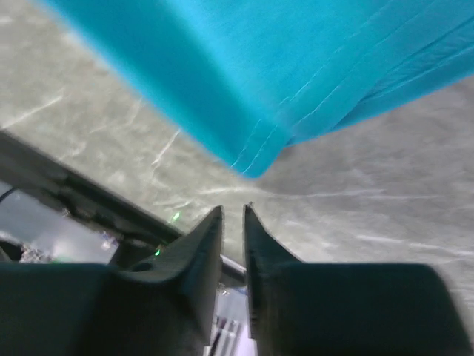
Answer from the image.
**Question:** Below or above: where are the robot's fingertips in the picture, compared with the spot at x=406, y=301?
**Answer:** Above

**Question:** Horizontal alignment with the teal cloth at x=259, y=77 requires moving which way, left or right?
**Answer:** Right

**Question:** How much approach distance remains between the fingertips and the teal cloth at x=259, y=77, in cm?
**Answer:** Approximately 1.4 centimetres

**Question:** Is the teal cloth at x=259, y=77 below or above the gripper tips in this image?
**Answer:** Above

